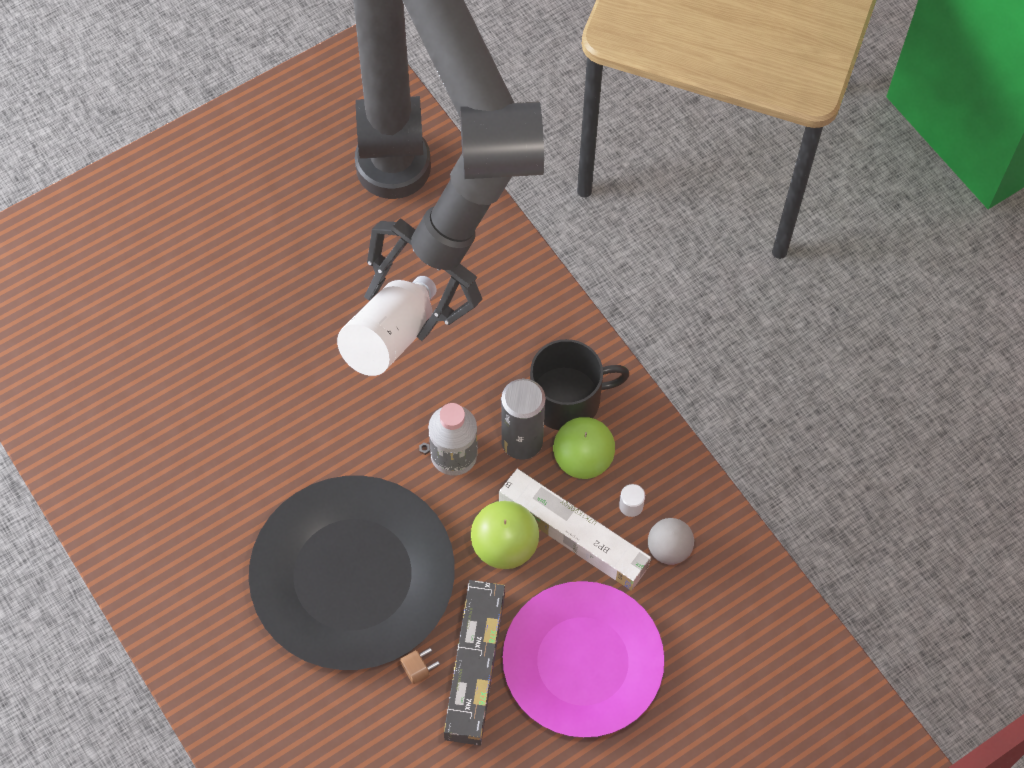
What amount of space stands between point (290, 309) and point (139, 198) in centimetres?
27.2

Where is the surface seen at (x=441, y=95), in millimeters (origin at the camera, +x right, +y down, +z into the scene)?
(-135, -554, 3555)

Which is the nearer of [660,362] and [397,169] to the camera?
[397,169]

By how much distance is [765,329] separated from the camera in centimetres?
334.1

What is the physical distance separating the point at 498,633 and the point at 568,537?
145mm

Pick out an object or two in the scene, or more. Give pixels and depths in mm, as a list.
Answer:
- ball (671,541): 2243 mm
- box (474,663): 2194 mm

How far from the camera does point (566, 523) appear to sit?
227.0cm

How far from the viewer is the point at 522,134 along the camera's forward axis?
1.93m

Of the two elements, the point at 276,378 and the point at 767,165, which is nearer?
the point at 276,378

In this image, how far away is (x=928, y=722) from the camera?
3.03 metres

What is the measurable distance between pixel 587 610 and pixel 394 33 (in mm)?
736

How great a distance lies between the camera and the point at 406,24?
142.78 inches

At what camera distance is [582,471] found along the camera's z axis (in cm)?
229.1

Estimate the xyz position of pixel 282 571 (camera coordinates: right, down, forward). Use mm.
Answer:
(-282, 230, 2272)

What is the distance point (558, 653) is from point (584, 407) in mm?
309

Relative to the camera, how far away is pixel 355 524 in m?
2.30

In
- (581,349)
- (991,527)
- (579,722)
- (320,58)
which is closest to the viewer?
(579,722)

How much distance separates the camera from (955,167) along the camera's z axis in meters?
3.47
